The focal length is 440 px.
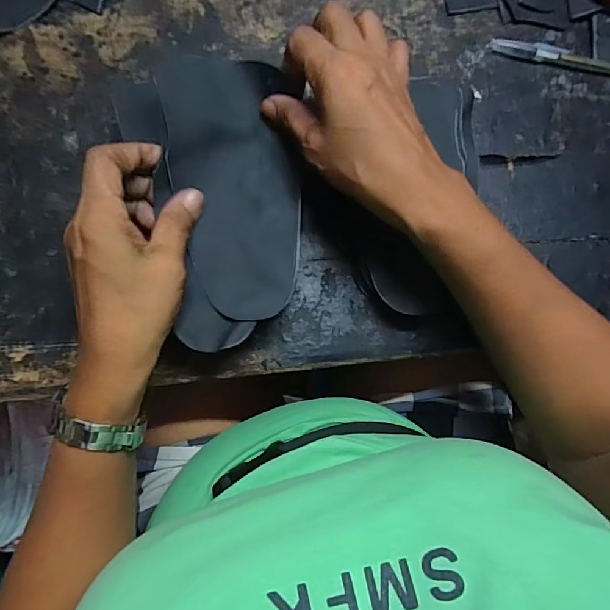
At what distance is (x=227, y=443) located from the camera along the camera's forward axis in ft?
1.10

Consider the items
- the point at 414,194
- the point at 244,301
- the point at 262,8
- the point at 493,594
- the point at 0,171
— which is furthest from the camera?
the point at 262,8

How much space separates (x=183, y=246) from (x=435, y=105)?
21.8cm

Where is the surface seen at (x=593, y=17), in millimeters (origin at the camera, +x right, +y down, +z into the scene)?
(235, -232, 373)

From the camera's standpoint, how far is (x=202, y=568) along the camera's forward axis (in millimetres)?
165

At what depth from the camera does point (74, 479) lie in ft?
0.80

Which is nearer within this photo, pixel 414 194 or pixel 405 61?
pixel 414 194

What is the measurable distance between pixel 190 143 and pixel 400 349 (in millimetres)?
201

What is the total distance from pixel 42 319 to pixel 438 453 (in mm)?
277

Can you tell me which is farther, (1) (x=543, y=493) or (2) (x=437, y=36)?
(2) (x=437, y=36)

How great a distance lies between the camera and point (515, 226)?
349 mm

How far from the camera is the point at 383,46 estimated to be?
27.7cm

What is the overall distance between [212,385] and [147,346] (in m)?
0.17

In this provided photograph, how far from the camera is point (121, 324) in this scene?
23.8cm

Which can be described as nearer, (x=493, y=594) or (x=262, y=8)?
(x=493, y=594)

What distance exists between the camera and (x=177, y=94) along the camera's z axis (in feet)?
0.95

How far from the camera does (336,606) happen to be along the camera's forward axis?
0.484 feet

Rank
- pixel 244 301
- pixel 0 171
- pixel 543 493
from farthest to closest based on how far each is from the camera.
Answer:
1. pixel 0 171
2. pixel 244 301
3. pixel 543 493

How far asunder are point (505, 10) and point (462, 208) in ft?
0.76

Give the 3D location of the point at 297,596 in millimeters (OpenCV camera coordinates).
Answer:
(-3, 104, 150)

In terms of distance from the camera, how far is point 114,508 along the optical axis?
0.25m

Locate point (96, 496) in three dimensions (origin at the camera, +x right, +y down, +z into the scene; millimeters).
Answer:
(-117, 109, 247)

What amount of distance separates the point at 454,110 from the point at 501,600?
12.59 inches
